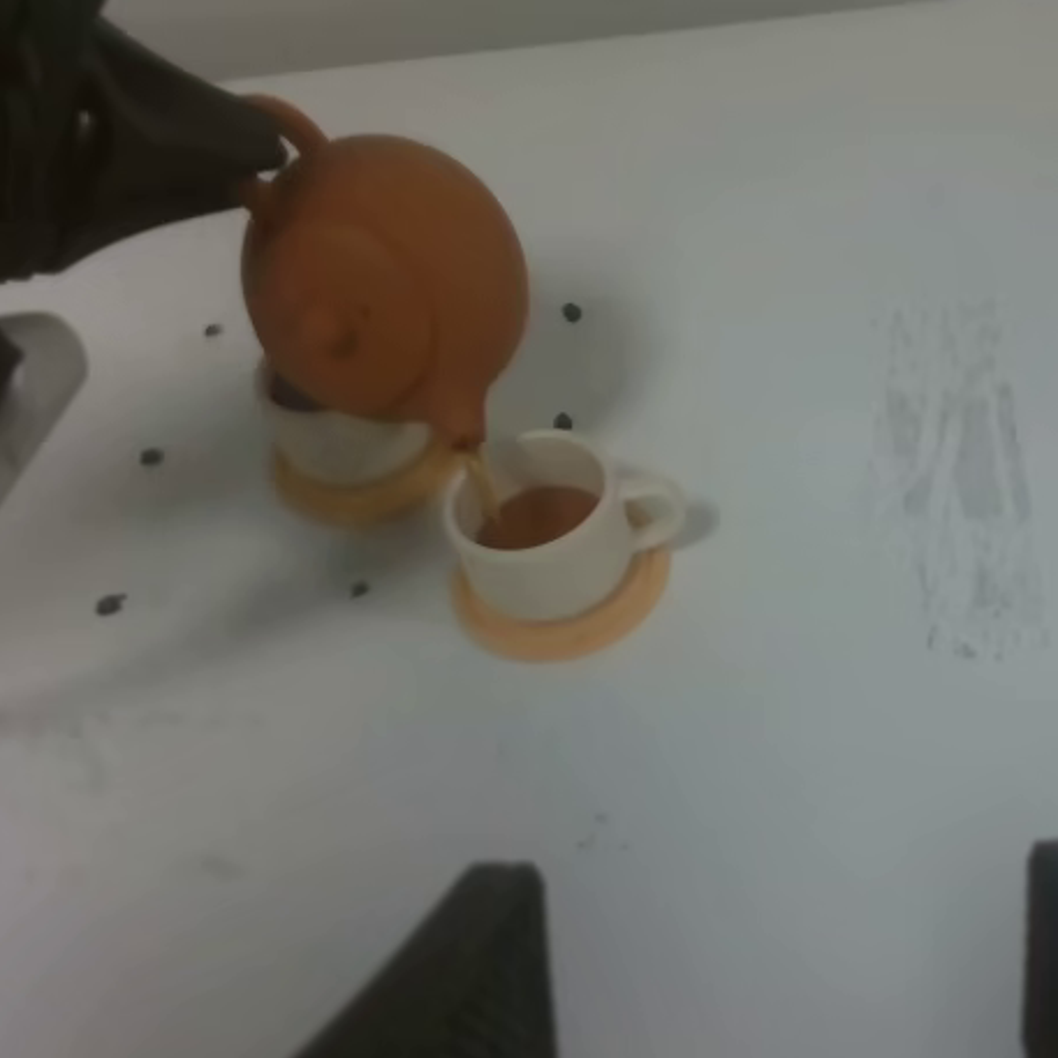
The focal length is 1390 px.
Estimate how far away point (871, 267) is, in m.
0.555
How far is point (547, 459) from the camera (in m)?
0.461
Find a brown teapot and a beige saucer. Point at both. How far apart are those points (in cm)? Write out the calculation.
Brown teapot: pixel (383, 258), depth ≈ 36.0 cm
Beige saucer: pixel (577, 635), depth ≈ 44.8 cm
Offset in the image plane ≈ 11.0 cm
Depth offset = 44.8 - 36.0 = 8.8 cm
Total distance = √(offset in the image plane² + depth offset²) = √(11.0² + 8.8²) = 14.1 cm
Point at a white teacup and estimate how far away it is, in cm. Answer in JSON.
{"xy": [547, 582], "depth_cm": 43.1}
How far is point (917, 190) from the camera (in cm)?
58.3
